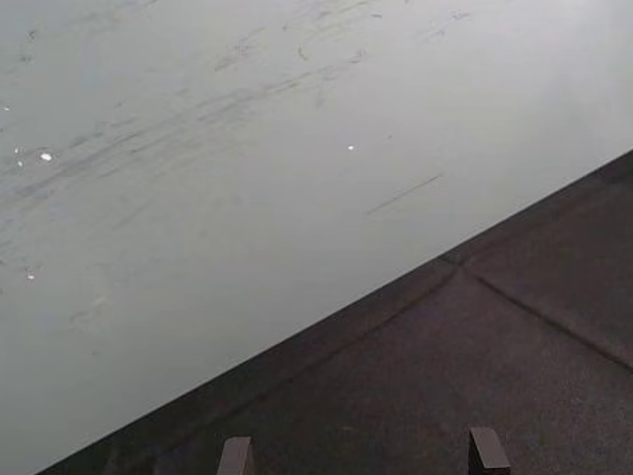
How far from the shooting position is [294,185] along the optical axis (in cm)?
65.4

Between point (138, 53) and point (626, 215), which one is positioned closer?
point (626, 215)

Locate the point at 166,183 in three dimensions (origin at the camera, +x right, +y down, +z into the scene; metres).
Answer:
(-0.167, -0.061, 0.626)

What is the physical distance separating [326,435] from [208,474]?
0.104 metres

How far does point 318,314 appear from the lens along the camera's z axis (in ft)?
2.295

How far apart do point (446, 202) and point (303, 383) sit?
324 millimetres

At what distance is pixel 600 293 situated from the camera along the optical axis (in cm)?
41.0

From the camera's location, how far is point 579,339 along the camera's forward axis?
376 mm

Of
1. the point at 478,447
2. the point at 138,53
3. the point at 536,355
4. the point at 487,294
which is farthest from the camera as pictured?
the point at 138,53

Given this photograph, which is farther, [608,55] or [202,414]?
[608,55]

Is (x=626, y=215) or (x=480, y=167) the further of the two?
(x=480, y=167)

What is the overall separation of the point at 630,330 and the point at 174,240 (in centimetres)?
47.4

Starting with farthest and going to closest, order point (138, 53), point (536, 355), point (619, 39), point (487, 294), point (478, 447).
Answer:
point (619, 39) → point (138, 53) → point (487, 294) → point (536, 355) → point (478, 447)

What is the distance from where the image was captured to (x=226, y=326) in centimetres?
68.0

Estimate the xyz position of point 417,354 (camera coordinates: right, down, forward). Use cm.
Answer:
(8.4, 9.8, 45.7)

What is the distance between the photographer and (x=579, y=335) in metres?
0.378

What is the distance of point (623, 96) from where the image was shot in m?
0.732

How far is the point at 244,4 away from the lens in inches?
23.48

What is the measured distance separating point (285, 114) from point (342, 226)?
15.0 cm

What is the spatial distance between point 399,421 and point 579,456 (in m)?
0.134

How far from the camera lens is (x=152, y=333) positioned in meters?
0.667

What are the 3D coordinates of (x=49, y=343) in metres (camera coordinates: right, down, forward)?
(-0.310, 0.124, 0.654)

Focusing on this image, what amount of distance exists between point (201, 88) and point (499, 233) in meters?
0.356
